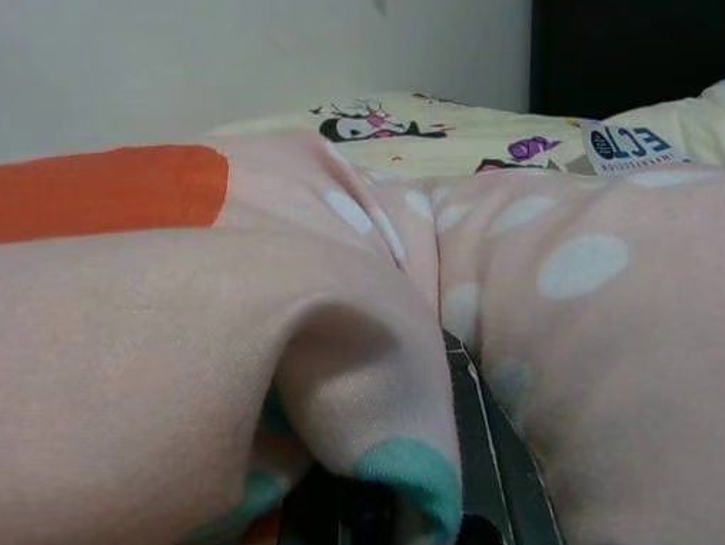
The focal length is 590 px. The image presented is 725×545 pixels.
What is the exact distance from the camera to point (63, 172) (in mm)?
96

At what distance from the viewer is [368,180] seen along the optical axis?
5.06 inches

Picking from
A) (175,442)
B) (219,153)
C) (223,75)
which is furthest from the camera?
(223,75)

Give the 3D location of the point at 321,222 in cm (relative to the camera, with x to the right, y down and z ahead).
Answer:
(-0.7, -0.9, 10.2)

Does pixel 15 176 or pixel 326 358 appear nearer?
pixel 326 358

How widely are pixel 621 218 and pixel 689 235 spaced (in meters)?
0.011

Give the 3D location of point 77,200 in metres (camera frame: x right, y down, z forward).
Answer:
(-0.043, -0.011, 0.085)

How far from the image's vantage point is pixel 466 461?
0.070 metres

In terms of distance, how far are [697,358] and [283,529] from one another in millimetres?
52

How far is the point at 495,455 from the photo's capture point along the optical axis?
0.231 ft

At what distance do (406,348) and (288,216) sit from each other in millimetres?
39

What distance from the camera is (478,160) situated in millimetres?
761

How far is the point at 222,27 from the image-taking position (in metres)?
0.885

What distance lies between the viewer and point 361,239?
0.343 feet

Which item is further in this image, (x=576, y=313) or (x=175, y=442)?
(x=576, y=313)

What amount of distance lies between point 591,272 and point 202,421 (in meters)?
0.056

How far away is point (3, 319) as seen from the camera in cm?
5.9

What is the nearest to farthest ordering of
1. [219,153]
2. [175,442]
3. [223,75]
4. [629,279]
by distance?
[175,442]
[629,279]
[219,153]
[223,75]

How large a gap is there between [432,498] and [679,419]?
0.030 meters

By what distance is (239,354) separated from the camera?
59 millimetres

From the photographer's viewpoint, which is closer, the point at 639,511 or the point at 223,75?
the point at 639,511

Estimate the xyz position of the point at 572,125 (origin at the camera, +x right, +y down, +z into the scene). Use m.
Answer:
(0.320, -0.225, 0.873)
